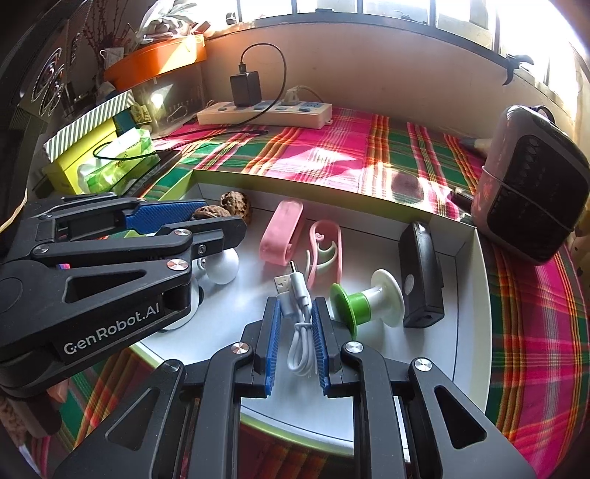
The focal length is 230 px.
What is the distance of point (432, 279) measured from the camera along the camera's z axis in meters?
0.111

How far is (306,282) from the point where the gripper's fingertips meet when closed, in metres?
0.019

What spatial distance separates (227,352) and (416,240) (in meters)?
0.122

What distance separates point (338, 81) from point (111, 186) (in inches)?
17.64

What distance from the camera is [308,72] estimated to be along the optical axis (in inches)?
14.51

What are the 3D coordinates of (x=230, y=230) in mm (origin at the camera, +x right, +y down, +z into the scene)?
(-34, -10, 121)

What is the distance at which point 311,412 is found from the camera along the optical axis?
0.095 m

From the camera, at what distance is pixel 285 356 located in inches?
4.55

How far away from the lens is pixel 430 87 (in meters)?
0.287

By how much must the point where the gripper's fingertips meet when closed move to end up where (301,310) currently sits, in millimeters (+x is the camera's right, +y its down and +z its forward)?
(3, -3, -10)

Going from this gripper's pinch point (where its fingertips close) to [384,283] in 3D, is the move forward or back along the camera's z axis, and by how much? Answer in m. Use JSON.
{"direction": "back", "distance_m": 0.020}

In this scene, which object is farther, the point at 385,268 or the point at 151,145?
the point at 151,145

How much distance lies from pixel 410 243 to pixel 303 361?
0.097 m

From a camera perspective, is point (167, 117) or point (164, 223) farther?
point (167, 117)

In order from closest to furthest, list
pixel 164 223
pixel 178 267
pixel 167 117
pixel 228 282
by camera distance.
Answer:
pixel 178 267 < pixel 164 223 < pixel 228 282 < pixel 167 117

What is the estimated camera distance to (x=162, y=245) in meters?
0.074

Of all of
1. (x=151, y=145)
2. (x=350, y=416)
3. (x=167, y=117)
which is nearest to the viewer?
(x=350, y=416)

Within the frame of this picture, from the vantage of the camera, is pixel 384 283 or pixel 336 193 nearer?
pixel 384 283

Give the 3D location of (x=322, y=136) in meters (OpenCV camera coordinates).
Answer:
(0.041, -0.155, 0.290)

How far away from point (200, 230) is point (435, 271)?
131 millimetres

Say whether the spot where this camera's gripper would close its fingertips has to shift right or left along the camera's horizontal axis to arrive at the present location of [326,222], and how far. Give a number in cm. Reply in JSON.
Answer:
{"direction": "right", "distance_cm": 2.1}

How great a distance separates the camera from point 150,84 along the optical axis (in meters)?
0.315

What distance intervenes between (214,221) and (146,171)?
0.257 m

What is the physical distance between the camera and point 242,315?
0.133 metres

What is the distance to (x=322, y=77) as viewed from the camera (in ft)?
1.206

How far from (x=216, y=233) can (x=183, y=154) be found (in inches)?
10.03

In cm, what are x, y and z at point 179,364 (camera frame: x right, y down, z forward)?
(-4.0, 4.1, 6.5)
